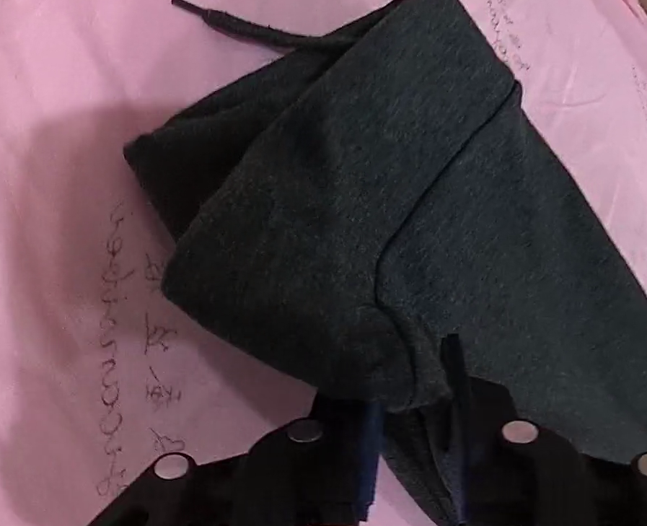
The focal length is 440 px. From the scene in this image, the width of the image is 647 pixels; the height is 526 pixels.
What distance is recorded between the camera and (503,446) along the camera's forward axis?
72 mm

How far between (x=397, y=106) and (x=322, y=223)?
5.0cm

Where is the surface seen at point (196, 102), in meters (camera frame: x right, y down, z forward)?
(-0.045, -0.053, 0.142)

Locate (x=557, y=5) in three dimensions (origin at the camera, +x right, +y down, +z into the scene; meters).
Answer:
(0.181, -0.210, 0.280)

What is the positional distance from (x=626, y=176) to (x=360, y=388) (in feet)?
0.936

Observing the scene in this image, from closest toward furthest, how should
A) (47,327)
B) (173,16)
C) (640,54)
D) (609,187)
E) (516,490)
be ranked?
(516,490), (47,327), (173,16), (609,187), (640,54)

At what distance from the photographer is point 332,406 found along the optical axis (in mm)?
95

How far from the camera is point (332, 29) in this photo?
0.177m

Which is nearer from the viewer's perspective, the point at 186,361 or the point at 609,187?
the point at 186,361

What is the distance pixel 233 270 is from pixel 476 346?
92mm

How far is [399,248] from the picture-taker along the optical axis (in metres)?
0.140

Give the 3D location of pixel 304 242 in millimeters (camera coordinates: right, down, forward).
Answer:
(-5, -5, 118)

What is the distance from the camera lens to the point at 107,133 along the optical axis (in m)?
0.130

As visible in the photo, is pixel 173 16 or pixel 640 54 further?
pixel 640 54

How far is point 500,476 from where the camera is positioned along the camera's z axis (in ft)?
0.225

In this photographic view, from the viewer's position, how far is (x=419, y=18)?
0.465 ft

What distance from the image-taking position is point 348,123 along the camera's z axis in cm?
13.3

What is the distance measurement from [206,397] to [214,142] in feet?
0.254

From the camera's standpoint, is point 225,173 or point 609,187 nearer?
point 225,173

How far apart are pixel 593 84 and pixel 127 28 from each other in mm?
314

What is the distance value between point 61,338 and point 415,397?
0.328ft

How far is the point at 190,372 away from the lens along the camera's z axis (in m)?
0.129

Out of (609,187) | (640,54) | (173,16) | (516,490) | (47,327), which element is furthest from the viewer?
(640,54)
